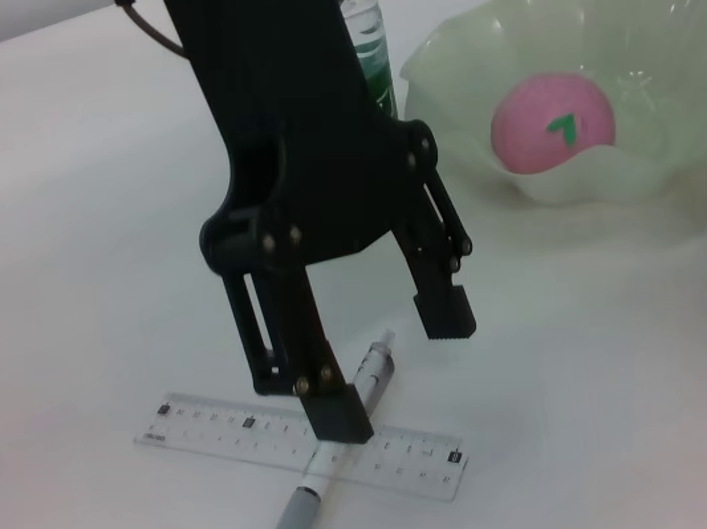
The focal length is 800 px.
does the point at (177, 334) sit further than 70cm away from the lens Nope.
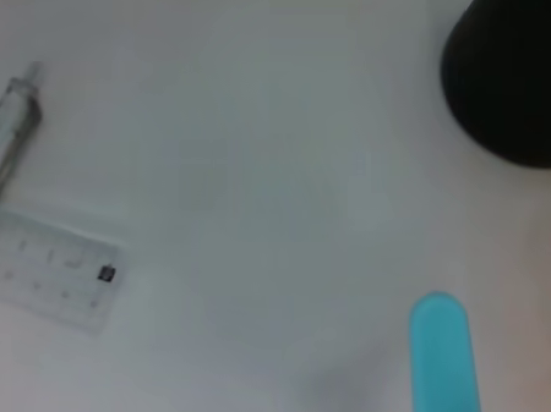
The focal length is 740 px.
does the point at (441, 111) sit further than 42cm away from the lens Nope.
